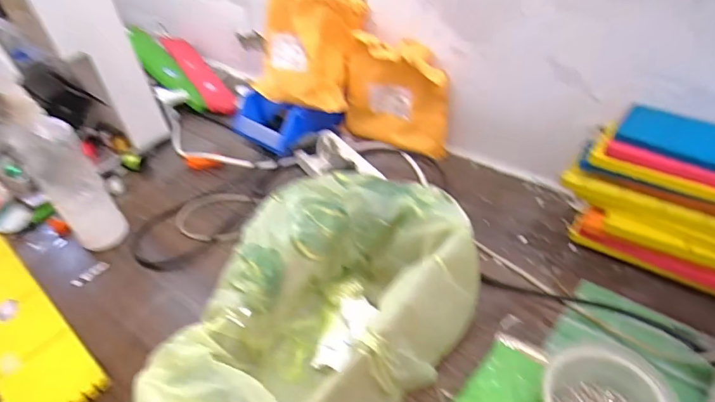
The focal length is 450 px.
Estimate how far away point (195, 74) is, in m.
0.942
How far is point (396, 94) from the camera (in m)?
0.659
